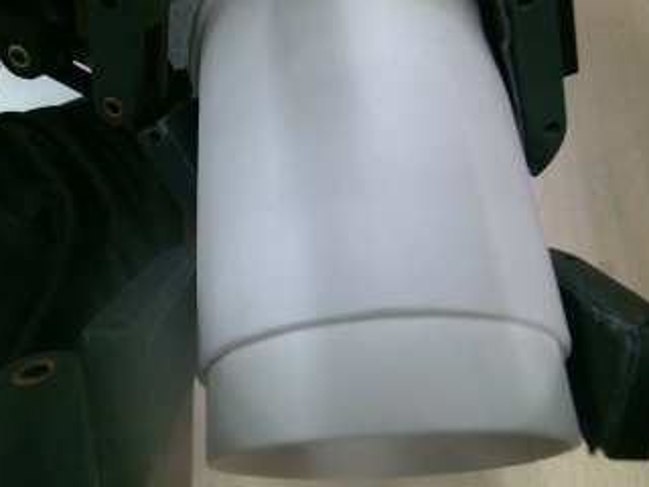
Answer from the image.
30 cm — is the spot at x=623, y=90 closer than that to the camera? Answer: Yes.
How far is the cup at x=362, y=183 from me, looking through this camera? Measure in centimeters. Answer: The camera is 6.1 cm from the cup at x=362, y=183.
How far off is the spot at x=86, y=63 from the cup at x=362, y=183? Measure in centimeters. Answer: Looks like 8.1 cm.
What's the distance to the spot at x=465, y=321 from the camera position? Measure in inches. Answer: Roughly 2.2 in from the viewpoint.
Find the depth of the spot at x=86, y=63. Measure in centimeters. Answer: 10.3 cm or so.
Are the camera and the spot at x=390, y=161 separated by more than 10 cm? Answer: No.
